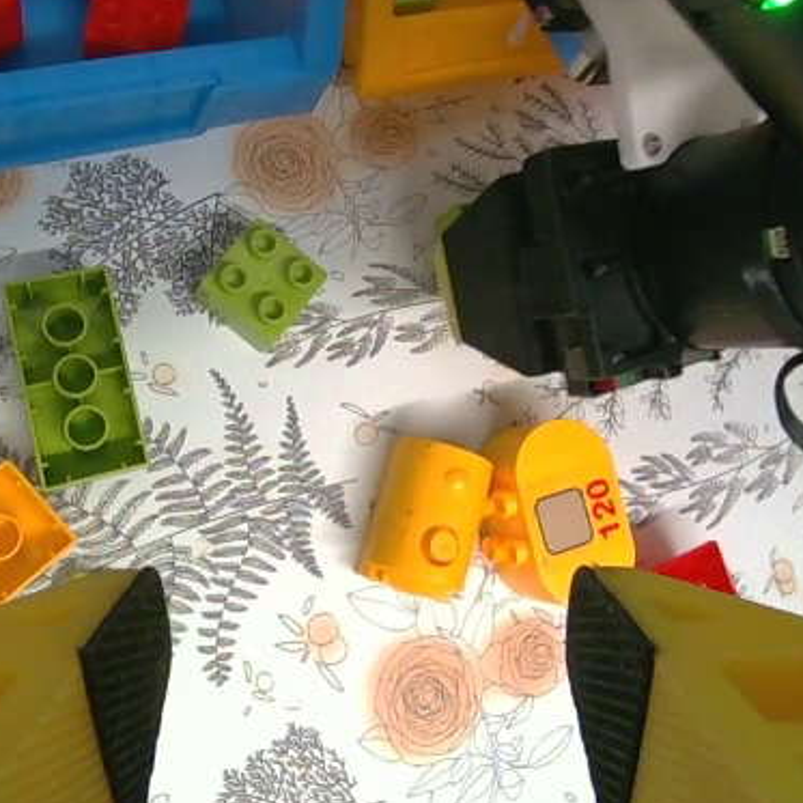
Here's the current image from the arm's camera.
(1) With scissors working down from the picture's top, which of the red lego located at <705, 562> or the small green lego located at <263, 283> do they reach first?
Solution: the small green lego
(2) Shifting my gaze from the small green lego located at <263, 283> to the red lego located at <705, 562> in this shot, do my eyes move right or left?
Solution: right
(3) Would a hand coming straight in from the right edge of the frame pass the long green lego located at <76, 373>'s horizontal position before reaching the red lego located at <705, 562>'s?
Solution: no
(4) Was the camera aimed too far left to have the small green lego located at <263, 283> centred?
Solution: no
